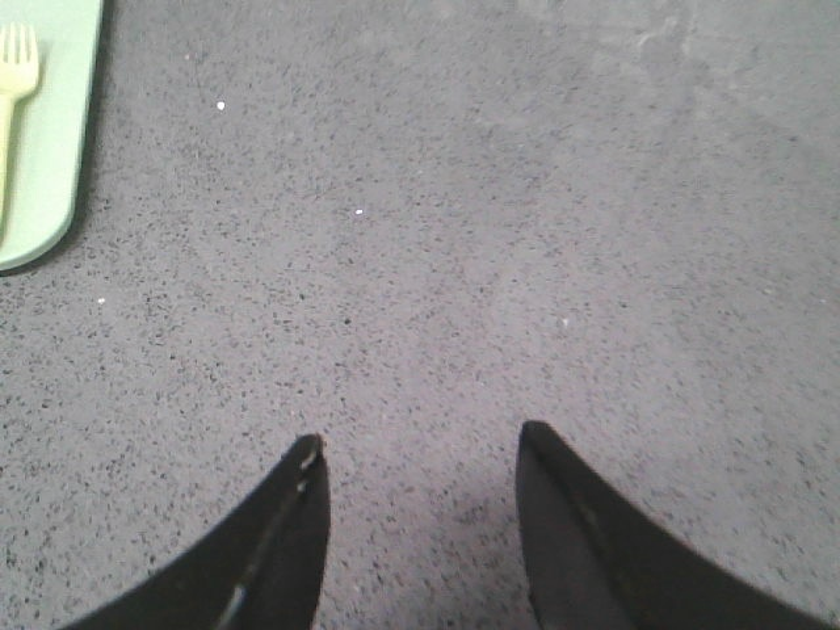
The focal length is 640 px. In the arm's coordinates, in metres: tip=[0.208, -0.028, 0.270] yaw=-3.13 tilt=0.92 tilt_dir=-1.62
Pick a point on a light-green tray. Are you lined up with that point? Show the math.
Light-green tray: at (50, 118)
Spot straight below the gripper: (402, 602)
Gap right in the picture ≈ -0.197 m
Gap up in the picture ≈ 0.247 m
Picture right, in the arm's axes = (cos(yaw), sin(yaw)) = (cos(-3.13), sin(-3.13)) = (-1.000, -0.012)
Picture up, in the arm's axes = (-sin(yaw), cos(yaw)) = (0.012, -1.000)
Move = gap right × picture right + gap up × picture up = -0.197 × (-1.000, -0.012) + 0.247 × (0.012, -1.000) = (0.200, -0.245) m
Goal = tip + move = (0.208, -0.028) + (0.200, -0.245) = (0.408, -0.273) m
Length of the move = √(0.200² + (-0.245)²) = 0.316 m
Lined up (within 0.02 m)? 0.316 ≥ 0.02, so no
